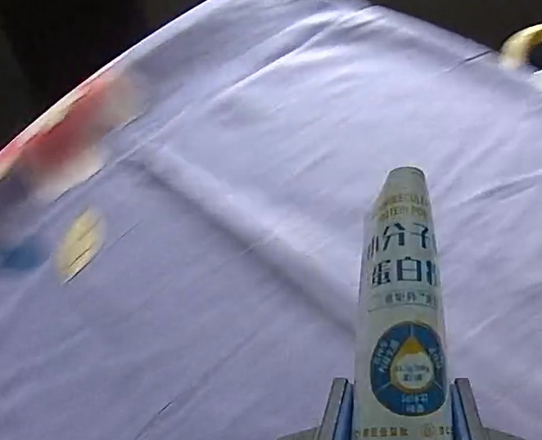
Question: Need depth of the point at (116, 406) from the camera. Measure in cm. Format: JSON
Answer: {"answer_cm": 22}

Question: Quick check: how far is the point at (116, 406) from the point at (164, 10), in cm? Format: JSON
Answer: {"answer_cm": 102}

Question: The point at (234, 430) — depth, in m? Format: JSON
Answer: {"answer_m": 0.20}

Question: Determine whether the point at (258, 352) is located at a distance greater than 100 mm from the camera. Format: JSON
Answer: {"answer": true}

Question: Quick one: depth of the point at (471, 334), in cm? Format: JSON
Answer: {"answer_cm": 20}

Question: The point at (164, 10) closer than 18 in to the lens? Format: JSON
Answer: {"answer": false}

